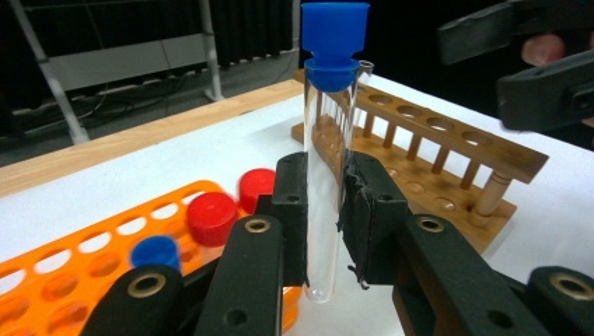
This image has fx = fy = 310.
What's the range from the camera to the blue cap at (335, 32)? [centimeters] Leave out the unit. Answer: 6.2
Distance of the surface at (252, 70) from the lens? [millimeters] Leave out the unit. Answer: 2284
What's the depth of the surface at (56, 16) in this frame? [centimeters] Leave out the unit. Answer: 147.0
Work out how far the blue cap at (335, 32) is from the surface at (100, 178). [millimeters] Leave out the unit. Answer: 333
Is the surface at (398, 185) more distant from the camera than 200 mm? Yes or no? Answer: Yes.
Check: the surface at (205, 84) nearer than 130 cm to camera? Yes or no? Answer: No.
